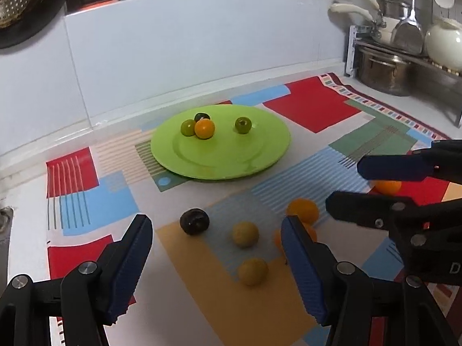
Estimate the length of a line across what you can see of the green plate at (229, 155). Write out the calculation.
Actual span: about 21.6 cm
Edge pixels: (151, 145), (290, 138)
Span in the image = sqrt((290 - 151)^2 + (145 - 138)^2) = 139 px
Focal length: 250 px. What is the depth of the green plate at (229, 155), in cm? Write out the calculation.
Depth = focal length * actual span / span in the image = 250 * 21.6 / 139 = 38.8 cm
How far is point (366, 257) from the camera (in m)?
0.210
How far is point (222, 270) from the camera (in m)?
0.223
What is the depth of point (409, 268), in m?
0.066
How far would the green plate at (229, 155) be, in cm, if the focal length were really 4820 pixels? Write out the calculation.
Depth = focal length * actual span / span in the image = 4820 * 21.6 / 139 = 749.0 cm
